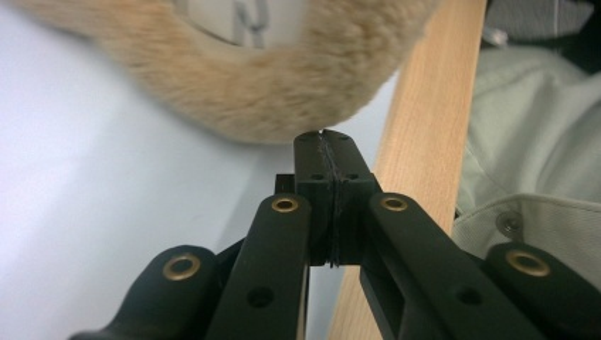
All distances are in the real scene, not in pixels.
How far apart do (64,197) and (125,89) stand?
0.169ft

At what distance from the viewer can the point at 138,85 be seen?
0.442 ft

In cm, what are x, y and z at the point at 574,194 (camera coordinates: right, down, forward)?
(16.1, 1.4, 18.0)

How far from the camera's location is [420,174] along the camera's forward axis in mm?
163

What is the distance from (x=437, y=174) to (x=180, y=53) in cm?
13.7

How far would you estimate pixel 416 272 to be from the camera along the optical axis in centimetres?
5.6

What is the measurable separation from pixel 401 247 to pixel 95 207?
0.364 feet

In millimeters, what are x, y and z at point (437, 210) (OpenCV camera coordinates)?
(70, 21, 157)

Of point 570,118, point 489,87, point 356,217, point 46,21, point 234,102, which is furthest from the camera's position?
point 489,87

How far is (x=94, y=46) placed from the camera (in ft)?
0.464

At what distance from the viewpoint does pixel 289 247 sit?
0.064m

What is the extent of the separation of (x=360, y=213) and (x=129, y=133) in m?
0.101

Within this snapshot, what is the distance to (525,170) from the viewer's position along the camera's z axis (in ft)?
0.655

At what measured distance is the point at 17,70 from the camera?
0.131 meters

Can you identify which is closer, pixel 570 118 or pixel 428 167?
pixel 428 167

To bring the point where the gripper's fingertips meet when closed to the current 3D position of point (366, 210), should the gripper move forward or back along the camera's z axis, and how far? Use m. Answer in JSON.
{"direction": "back", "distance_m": 0.032}

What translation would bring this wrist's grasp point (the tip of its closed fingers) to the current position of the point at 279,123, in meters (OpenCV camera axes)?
(-0.018, -0.020, 0.006)

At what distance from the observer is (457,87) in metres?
0.191

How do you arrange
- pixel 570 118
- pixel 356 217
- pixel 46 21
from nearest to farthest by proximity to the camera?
pixel 356 217
pixel 46 21
pixel 570 118

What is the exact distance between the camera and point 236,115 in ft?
0.385

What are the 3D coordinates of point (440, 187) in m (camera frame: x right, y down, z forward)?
(0.074, 0.009, 0.162)

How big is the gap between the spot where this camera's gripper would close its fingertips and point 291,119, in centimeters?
2.5

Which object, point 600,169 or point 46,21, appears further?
point 600,169

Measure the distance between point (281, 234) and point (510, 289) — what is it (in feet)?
0.148

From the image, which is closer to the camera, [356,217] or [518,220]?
[356,217]

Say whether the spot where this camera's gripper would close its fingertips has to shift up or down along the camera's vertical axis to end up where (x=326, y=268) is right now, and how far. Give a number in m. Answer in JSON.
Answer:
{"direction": "down", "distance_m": 0.036}

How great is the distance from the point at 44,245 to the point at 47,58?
0.274 ft
